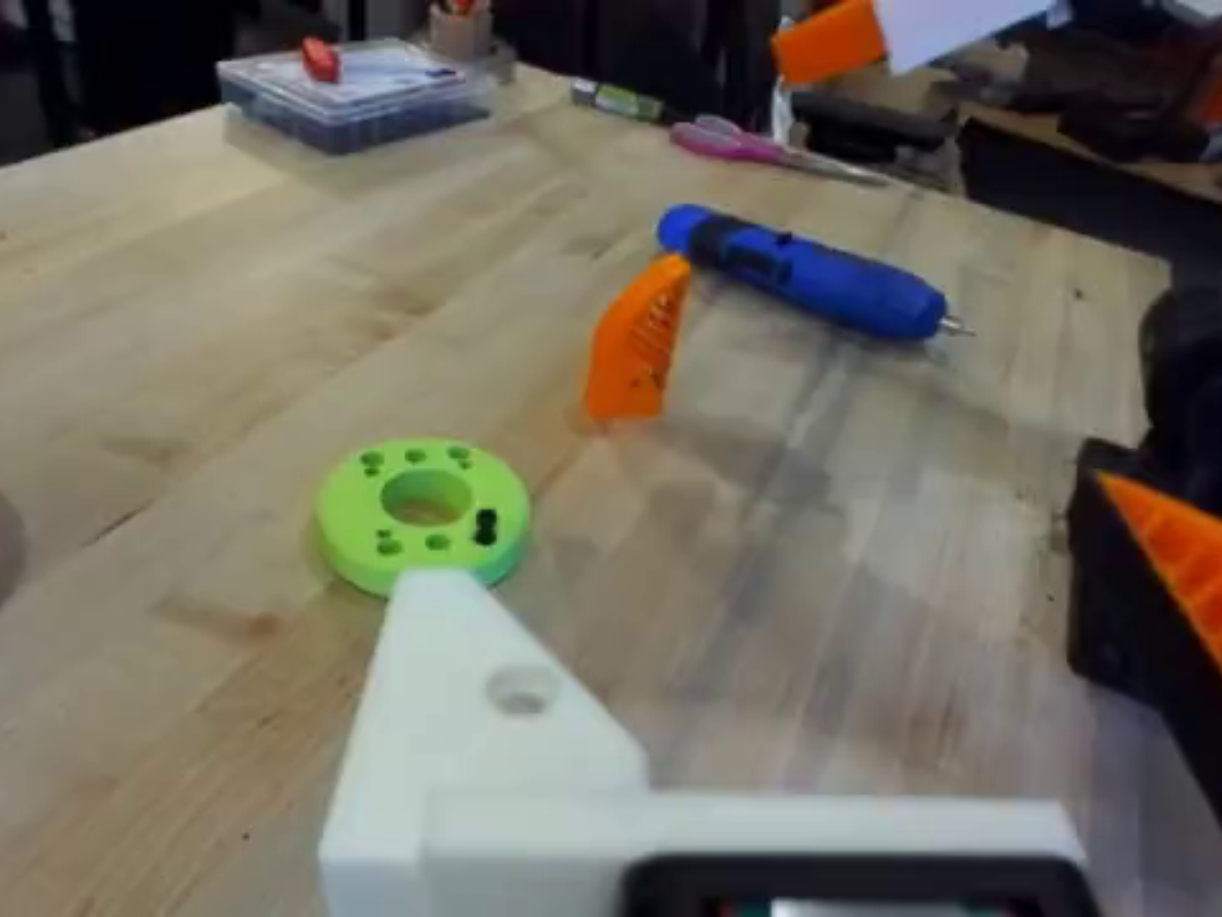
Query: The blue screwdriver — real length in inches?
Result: 8.9 inches
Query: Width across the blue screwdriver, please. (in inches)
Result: 1.7 inches
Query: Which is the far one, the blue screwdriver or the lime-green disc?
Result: the blue screwdriver
